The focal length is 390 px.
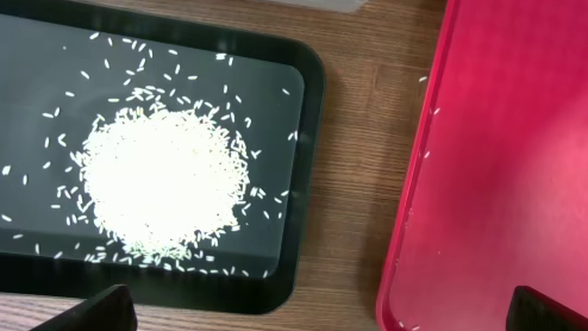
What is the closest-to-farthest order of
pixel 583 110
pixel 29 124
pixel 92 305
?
pixel 92 305, pixel 29 124, pixel 583 110

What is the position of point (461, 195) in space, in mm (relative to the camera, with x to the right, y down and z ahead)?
(137, 25, 307)

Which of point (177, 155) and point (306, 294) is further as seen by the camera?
point (306, 294)

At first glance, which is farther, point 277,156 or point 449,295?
point 449,295

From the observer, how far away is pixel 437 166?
11.93 inches

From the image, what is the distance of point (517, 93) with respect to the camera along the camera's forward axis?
301mm

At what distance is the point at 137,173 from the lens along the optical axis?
28.9 centimetres

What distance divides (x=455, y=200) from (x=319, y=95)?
0.141m

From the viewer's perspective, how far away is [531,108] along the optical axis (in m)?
0.303

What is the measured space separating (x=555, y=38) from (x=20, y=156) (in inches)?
16.33

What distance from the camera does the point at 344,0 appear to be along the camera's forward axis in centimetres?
25.2

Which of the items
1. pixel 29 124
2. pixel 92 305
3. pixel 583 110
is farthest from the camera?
pixel 583 110

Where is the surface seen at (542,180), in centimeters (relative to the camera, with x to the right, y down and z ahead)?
(21.0, 1.3, 31.0)

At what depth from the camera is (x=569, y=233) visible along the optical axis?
12.46 inches

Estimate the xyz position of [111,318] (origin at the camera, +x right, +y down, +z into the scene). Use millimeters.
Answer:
(-40, 34, 88)

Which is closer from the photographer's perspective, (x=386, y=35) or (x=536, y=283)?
(x=386, y=35)

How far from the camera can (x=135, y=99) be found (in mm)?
283

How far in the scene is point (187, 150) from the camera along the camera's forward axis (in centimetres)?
28.9

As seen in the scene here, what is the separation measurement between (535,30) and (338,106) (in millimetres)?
172

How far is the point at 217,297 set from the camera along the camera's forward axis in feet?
0.961

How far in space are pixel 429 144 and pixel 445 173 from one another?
0.028 meters

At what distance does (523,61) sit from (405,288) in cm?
20.9

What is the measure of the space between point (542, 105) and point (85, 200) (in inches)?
14.29
